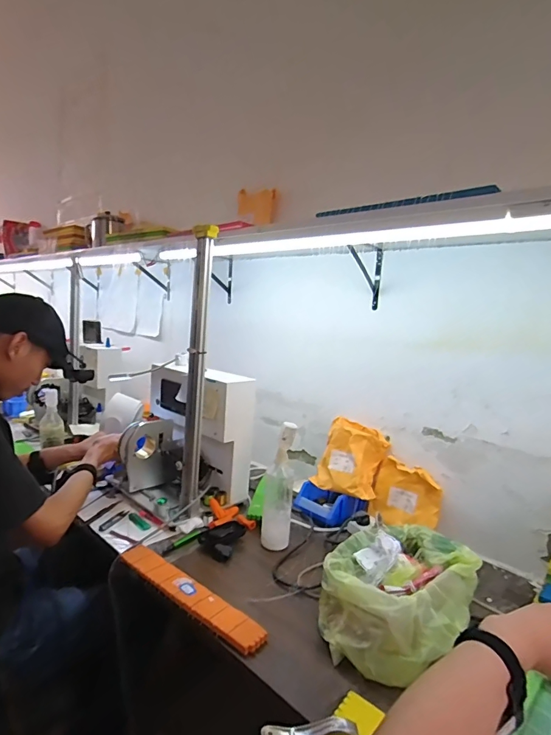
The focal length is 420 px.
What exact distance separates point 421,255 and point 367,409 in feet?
1.39

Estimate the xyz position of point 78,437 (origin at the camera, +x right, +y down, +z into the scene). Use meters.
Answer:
(-0.692, 0.245, 1.461)

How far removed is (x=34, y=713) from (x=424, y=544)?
2.529 feet

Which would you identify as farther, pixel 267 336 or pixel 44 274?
pixel 44 274

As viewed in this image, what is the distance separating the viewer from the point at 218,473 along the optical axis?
42.33 inches

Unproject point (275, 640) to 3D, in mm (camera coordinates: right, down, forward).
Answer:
(0, 429, 654)

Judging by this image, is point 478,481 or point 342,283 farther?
point 342,283

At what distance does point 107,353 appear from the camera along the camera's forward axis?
5.164ft

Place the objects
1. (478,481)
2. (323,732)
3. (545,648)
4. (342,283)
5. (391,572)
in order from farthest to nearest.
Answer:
1. (342,283)
2. (478,481)
3. (391,572)
4. (323,732)
5. (545,648)

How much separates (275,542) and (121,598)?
38.3 centimetres

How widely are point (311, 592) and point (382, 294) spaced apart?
0.70 meters

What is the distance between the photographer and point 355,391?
117.1 centimetres

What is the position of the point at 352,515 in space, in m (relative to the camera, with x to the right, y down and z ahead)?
(0.183, 0.353, 0.989)

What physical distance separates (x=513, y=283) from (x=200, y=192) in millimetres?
1360

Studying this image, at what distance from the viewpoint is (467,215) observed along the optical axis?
668mm

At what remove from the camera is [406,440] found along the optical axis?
1025 millimetres

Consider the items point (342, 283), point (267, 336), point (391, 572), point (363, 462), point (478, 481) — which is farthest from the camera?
point (267, 336)

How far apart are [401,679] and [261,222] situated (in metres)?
1.20

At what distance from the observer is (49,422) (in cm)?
136.7

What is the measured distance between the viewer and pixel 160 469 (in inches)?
43.81

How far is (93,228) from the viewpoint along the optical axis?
1.60 m

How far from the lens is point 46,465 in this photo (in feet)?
3.50
